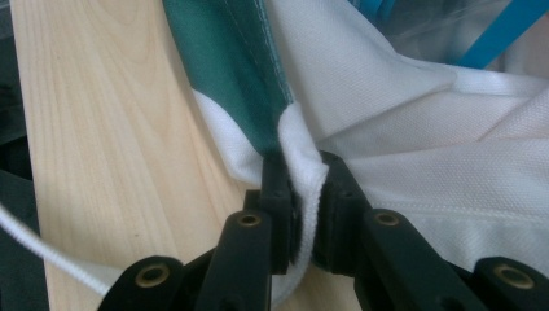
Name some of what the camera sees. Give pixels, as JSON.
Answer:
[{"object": "green band", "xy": [240, 64]}]

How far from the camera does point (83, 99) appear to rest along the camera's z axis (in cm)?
14.4

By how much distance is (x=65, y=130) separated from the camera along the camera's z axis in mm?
139

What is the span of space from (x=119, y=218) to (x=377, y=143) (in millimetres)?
113

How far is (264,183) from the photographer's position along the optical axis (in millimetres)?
82

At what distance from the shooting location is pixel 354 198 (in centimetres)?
7.4

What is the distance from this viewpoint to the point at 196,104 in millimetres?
140

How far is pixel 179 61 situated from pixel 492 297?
0.153 meters

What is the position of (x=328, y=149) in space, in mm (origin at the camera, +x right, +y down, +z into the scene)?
(21, -2, 108)

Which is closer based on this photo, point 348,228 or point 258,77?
point 348,228

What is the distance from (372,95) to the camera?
98mm

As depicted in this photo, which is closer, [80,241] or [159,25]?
[80,241]

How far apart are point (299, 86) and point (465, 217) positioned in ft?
0.233

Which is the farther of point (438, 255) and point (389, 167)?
point (389, 167)

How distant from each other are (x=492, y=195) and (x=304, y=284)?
7.3 cm

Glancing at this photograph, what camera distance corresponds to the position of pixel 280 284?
3.40 inches

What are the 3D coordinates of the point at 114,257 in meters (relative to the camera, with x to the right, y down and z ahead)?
(-0.067, 0.043, 0.118)

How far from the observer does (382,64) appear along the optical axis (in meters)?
0.101
